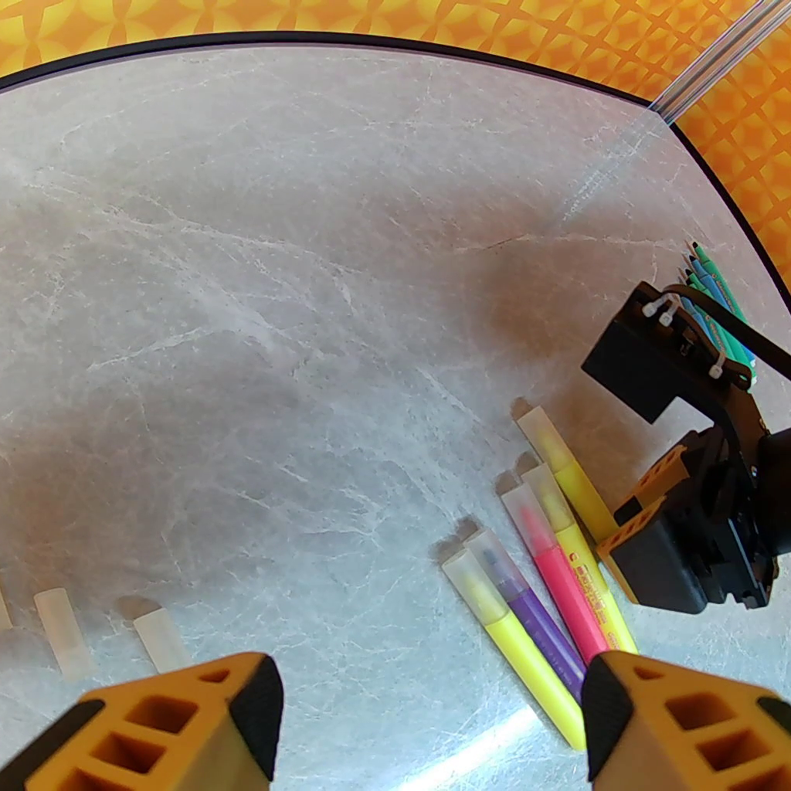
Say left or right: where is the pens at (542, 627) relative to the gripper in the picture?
right
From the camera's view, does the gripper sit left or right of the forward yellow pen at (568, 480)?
left
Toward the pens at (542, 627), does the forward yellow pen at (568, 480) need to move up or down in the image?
down
